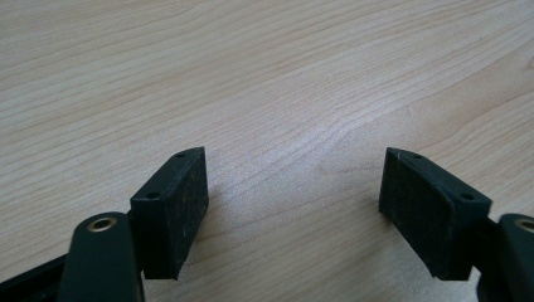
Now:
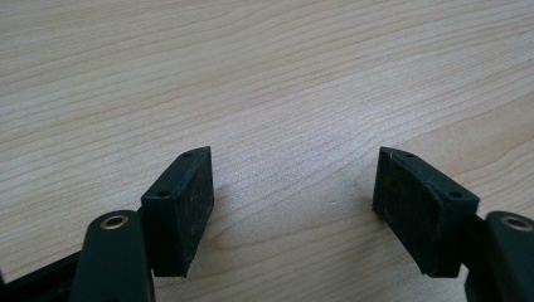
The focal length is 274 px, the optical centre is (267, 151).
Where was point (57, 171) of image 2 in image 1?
[18, 179]
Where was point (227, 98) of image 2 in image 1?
[191, 94]
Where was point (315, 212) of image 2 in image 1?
[282, 197]
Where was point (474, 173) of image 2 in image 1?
[432, 148]
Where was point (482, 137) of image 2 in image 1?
[440, 114]
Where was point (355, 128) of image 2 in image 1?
[319, 114]
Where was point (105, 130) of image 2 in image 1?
[67, 133]
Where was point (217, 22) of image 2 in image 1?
[178, 19]
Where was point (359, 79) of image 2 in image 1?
[321, 67]
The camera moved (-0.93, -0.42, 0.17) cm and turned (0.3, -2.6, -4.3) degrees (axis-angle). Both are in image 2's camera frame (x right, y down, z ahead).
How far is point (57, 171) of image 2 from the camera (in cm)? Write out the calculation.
Match in image 1: (18, 179)
Lens distortion: small
Without the rotation = (18, 179) rotated by (-0.3, 2.6, 4.3) degrees = (38, 162)
Disparity in x = 38 − 57 = -19 px
Pixels from centre = 38 − 267 = -229 px
Depth = (focal length × move right − pixels from centre × move ahead) ÷ disparity = (274 × (-0.93) − (-229) × 0.17) ÷ (-19) = (-254.82 − (-38.93)) ÷ (-19) = -215.89 ÷ (-19) = 11.4 cm
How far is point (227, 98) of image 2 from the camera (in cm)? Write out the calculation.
Match in image 1: (191, 94)
Lens distortion: small
Without the rotation = (191, 94) rotated by (-0.3, 2.6, 4.3) degrees = (209, 91)
Disparity in x = 209 − 227 = -18 px
Pixels from centre = 209 − 267 = -58 px
Depth = (focal length × move right − pixels from centre × move ahead) ÷ disparity = (274 × (-0.93) − (-58) × 0.17) ÷ (-18) = (-254.82 − (-9.86)) ÷ (-18) = -244.96 ÷ (-18) = 13.6 cm
